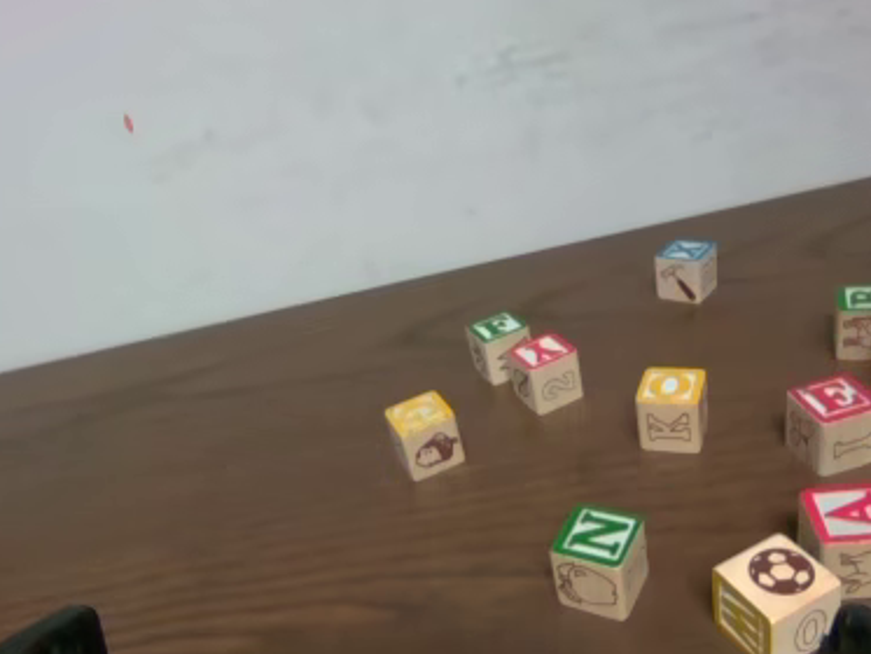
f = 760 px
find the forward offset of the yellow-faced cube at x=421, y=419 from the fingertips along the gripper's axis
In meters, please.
Roughly 0.268 meters

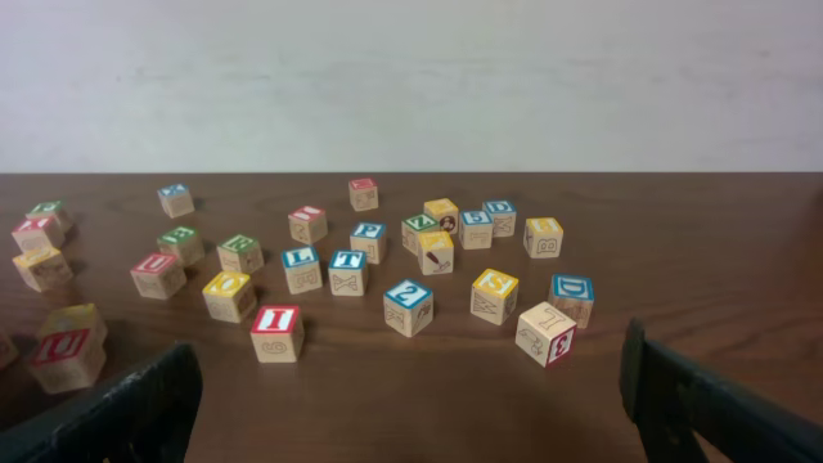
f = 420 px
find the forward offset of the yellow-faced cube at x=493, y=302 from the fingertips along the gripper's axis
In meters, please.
Roughly 0.213 meters

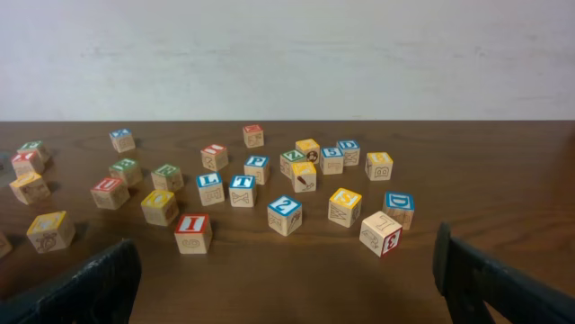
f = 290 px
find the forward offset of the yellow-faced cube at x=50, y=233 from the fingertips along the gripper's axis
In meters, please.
Roughly 0.176 meters

